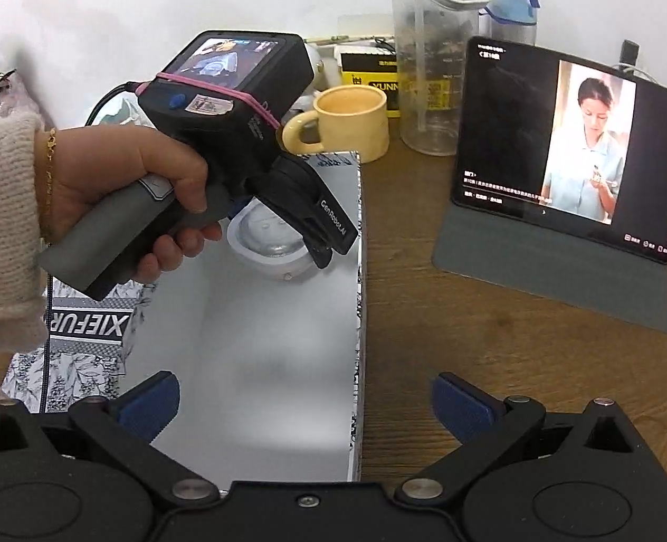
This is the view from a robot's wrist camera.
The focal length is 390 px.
does the camera sit more than 51 centimetres from the box lid @ (85, 326)
Answer: no
does the camera sit more than 20 centimetres from the case @ (267, 241)
Answer: yes
does the camera sit more than 24 centimetres from the tablet @ (571, 144)
Answer: yes
does the camera sit more than 20 centimetres from pixel (197, 406)
Answer: yes
does the camera sit more than 9 centimetres from pixel (43, 192)
Answer: yes
